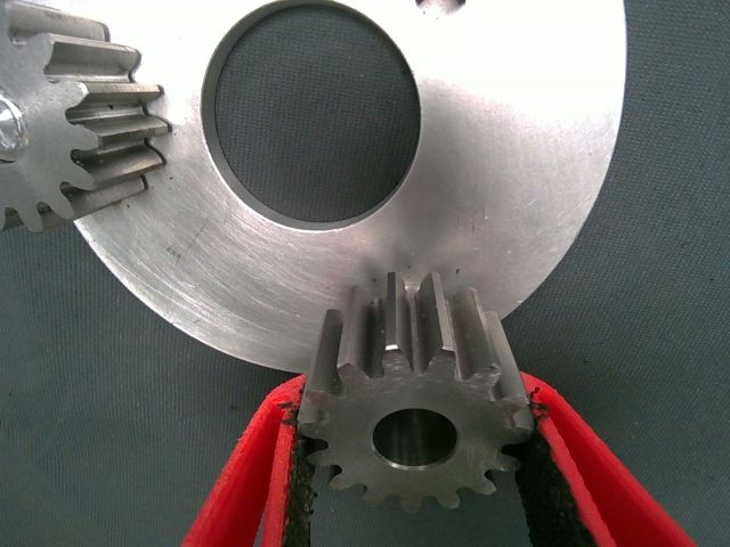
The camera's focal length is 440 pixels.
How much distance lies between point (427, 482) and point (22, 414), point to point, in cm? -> 14.5
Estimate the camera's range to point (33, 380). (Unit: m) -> 0.143
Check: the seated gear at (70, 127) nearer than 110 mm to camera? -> yep
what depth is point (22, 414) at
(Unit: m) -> 0.148
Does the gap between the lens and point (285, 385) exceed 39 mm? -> yep
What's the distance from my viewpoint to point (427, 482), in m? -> 0.083
